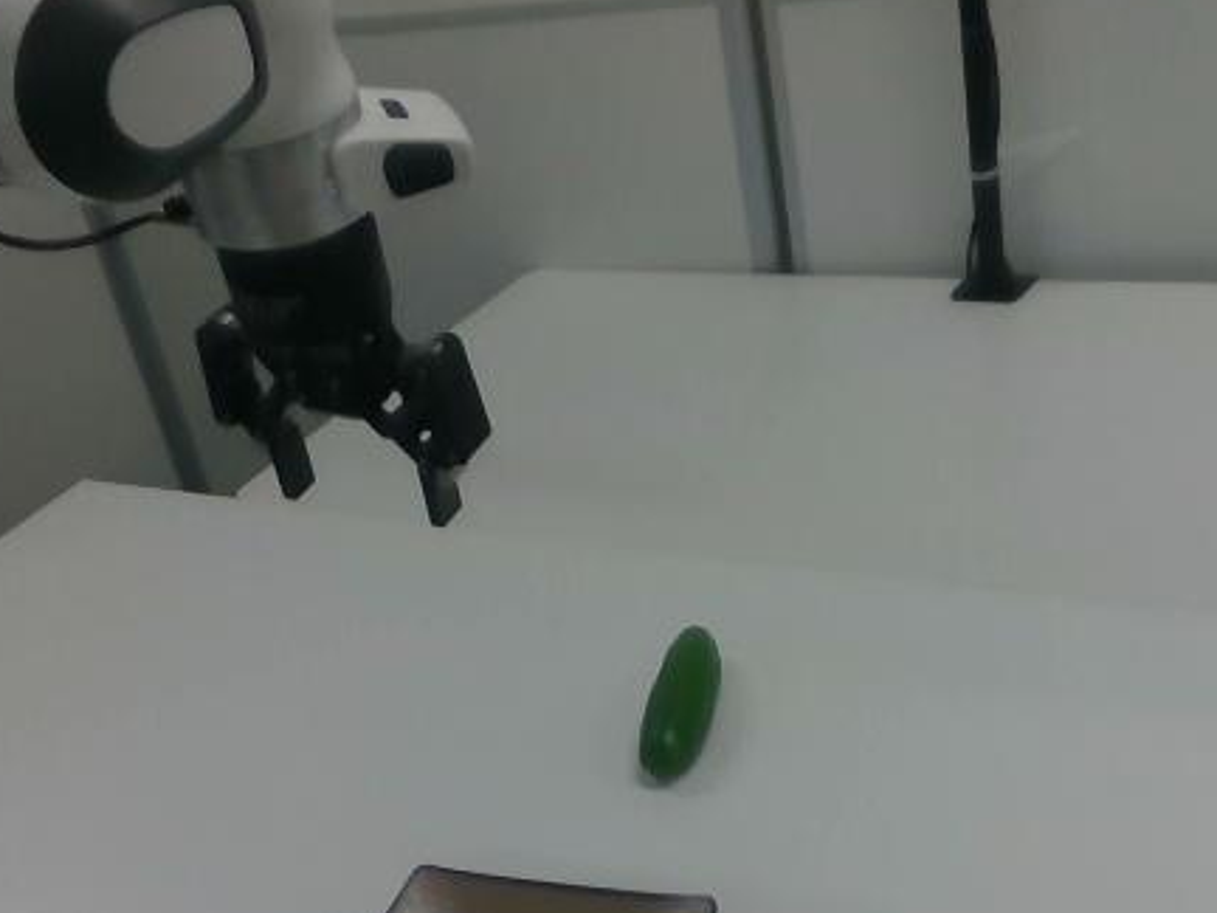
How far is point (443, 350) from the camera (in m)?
0.813
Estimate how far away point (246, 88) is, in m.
0.683
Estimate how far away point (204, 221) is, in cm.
76.4
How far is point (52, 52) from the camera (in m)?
0.625
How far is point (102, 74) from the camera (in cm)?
63.1
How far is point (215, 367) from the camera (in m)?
0.868
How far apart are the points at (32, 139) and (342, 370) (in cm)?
21.5
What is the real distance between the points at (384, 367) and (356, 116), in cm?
11.9
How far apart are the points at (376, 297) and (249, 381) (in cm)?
12.2
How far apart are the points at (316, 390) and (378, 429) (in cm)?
3.9
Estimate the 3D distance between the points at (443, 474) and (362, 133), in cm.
17.6
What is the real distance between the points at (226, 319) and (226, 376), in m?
0.028
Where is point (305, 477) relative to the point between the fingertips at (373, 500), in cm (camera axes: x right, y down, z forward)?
-3.9, -1.3, 1.6
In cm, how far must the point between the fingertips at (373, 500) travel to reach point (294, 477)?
4.5
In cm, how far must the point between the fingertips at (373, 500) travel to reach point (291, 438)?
5.4
